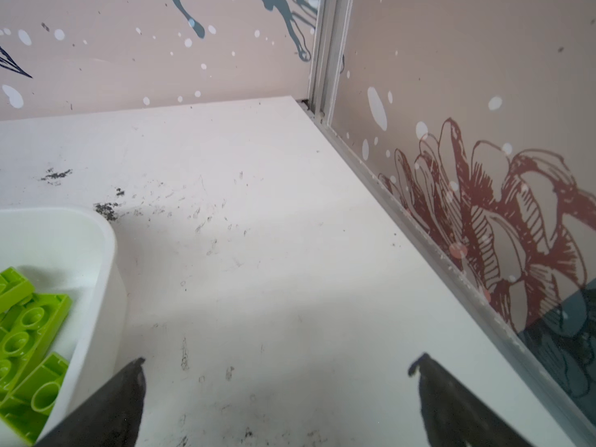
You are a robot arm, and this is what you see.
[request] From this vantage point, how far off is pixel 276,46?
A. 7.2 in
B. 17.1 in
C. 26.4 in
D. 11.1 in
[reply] B.
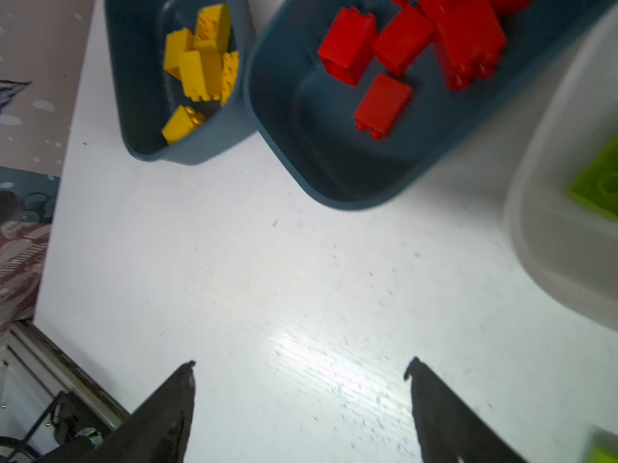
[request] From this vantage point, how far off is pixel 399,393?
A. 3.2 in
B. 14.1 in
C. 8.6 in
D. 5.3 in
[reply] C.
